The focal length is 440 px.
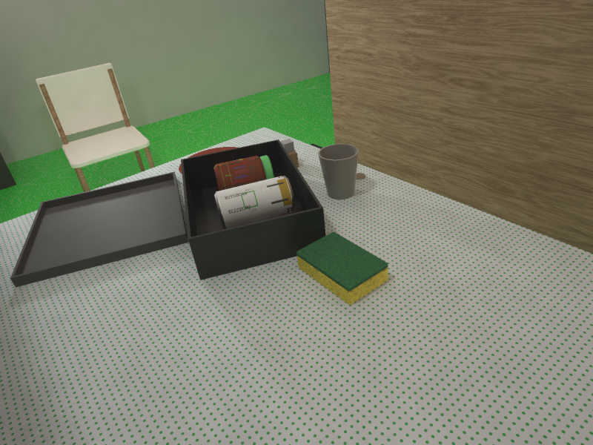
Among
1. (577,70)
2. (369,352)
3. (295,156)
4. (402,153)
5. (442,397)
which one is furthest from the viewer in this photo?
(402,153)

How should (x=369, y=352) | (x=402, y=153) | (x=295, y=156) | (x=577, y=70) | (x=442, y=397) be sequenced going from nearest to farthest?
(x=442, y=397)
(x=369, y=352)
(x=577, y=70)
(x=295, y=156)
(x=402, y=153)

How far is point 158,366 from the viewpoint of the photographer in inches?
20.84

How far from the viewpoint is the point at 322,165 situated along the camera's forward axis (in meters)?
0.79

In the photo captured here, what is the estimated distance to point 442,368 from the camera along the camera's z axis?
0.48 metres

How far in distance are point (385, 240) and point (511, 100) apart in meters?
0.44

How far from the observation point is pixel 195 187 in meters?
0.90

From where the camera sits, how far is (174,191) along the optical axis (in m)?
0.91

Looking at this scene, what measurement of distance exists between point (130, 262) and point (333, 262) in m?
0.34

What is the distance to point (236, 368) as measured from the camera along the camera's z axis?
1.681 ft

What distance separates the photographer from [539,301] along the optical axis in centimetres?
54.8

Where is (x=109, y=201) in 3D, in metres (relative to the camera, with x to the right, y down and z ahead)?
(-0.387, -0.044, 0.911)

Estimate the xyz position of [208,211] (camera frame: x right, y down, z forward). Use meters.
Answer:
(-0.165, -0.020, 0.827)

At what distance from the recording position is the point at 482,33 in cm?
87.0

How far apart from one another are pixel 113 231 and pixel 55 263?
11.0 cm

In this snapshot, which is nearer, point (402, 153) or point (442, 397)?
point (442, 397)

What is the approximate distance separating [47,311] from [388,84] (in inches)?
35.49

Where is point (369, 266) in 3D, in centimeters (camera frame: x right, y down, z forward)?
(9.9, 6.0, 59.5)

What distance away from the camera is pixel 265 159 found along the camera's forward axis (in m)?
0.82

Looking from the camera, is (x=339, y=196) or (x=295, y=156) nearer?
(x=339, y=196)

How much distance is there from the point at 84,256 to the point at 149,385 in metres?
0.33

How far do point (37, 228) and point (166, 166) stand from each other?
1.015 ft

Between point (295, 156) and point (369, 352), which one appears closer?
point (369, 352)
